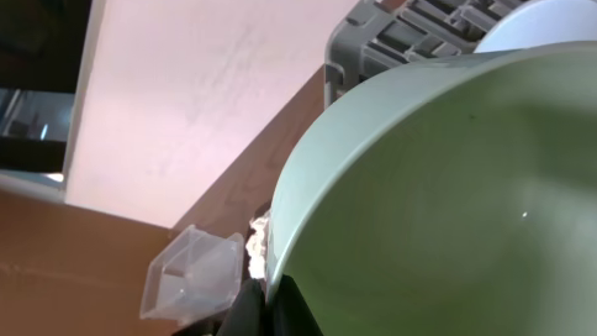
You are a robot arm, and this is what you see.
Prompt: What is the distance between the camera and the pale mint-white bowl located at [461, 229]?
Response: 159 millimetres

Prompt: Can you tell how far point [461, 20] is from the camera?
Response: 412 millimetres

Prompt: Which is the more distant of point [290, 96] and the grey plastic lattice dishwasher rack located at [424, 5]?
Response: point [290, 96]

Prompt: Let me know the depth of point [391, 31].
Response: 450 millimetres

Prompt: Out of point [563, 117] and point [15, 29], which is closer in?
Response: point [563, 117]

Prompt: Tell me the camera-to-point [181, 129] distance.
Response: 848 millimetres

